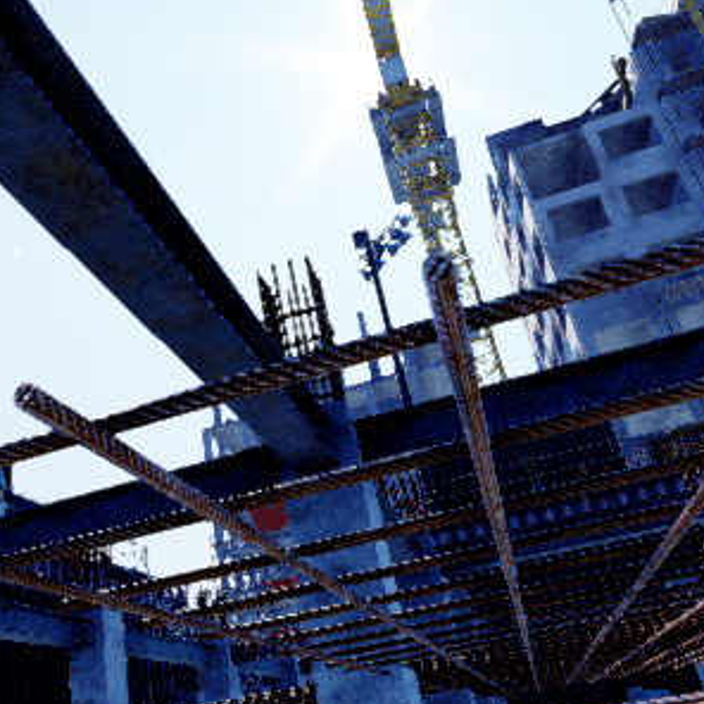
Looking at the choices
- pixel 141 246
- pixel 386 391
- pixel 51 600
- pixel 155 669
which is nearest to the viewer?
pixel 141 246

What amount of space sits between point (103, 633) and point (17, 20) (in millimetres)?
10106

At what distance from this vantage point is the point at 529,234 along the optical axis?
158 ft

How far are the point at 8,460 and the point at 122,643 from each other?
450 inches

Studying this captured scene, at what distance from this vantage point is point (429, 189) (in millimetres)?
60488

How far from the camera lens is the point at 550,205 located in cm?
4501

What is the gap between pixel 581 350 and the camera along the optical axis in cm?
4121

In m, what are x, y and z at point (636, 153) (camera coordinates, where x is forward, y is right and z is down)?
(45.20, 15.27, -10.68)

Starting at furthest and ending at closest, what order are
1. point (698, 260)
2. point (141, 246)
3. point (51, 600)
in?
point (51, 600), point (141, 246), point (698, 260)

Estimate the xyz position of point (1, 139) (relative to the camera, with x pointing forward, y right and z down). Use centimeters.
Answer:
(236, -112, -67)

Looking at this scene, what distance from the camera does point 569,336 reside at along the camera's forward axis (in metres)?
43.7

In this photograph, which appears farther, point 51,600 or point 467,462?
point 467,462

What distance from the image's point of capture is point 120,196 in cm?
271

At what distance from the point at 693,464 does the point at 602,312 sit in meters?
41.7

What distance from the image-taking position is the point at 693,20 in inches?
1784

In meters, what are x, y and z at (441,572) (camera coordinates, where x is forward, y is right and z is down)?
(10.18, 1.15, 2.97)

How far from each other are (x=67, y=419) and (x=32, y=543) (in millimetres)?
6165

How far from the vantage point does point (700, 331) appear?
5.70 meters

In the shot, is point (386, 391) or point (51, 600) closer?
point (51, 600)

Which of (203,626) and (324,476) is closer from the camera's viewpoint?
(324,476)

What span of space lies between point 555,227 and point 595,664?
41.1 metres

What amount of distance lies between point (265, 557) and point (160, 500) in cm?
466

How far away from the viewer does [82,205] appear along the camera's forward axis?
2703 millimetres
